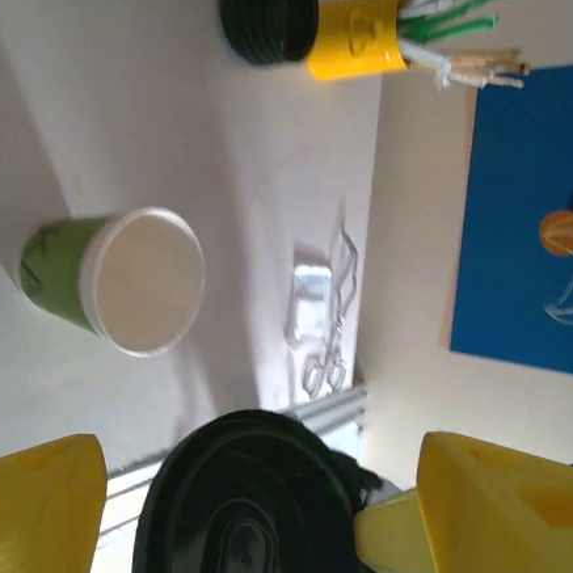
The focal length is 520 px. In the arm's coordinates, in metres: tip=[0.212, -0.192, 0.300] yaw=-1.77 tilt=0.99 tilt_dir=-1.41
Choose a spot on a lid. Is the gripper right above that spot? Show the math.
Lid: at (252, 505)
Going straight down, the gripper lands: left of the image
Gap right in the image ≈ 0.057 m
Gap up in the image ≈ -0.057 m
Image right, in the arm's axes = (cos(yaw), sin(yaw)) = (cos(-1.77), sin(-1.77)) = (-0.198, -0.980)
Image up, in the arm's axes = (-sin(yaw), cos(yaw)) = (0.980, -0.198)
Move = gap right · image right + gap up · image up = 0.057 · (-0.198, -0.980) + (-0.057) · (0.980, -0.198) = (-0.067, -0.045) m
Target = tip + move = (0.212, -0.192) + (-0.067, -0.045) = (0.145, -0.237) m
Distance to move = √((-0.067)² + (-0.045)²) = 0.081 m
Lined up (within 0.02 m)? 0.081 ≥ 0.02, so no
